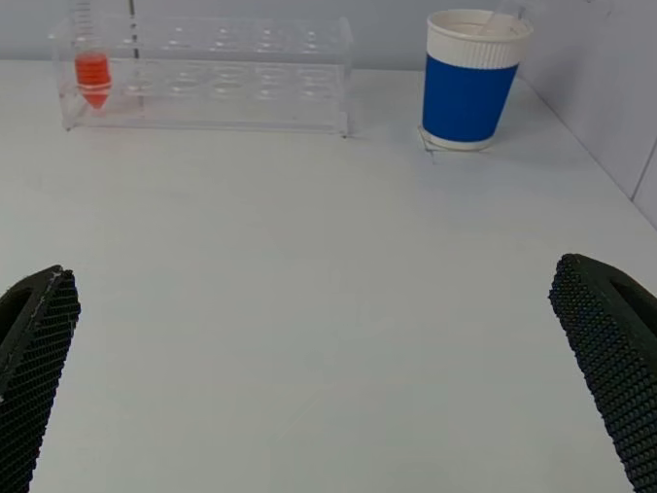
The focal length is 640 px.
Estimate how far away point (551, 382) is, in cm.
30.5
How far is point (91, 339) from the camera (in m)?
0.322
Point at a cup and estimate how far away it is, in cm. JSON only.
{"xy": [470, 56], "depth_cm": 45.2}
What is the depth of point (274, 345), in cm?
32.1
